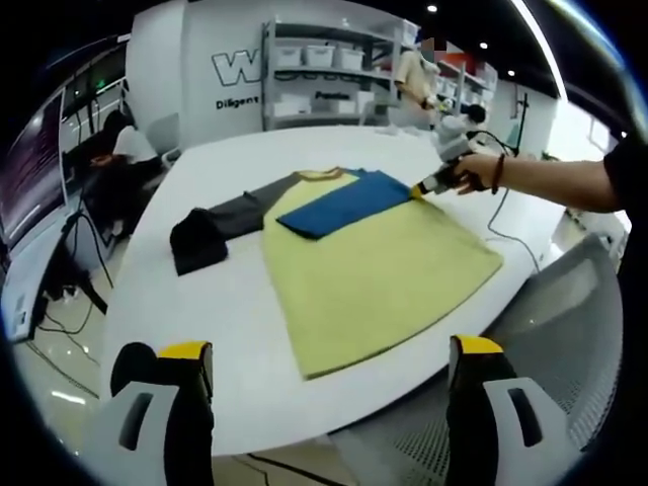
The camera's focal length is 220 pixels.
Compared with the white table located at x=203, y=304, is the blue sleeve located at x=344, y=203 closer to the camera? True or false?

false

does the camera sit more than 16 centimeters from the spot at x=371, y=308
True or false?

true

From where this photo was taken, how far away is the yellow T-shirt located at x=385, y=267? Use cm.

Estimated at 27.9 centimeters.

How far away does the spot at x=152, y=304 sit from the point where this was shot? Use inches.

Roughly 8.2 inches from the viewpoint.

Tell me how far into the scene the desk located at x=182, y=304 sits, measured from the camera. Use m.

I'd say 0.217 meters.

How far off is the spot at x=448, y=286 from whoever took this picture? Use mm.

Roughly 254 millimeters.

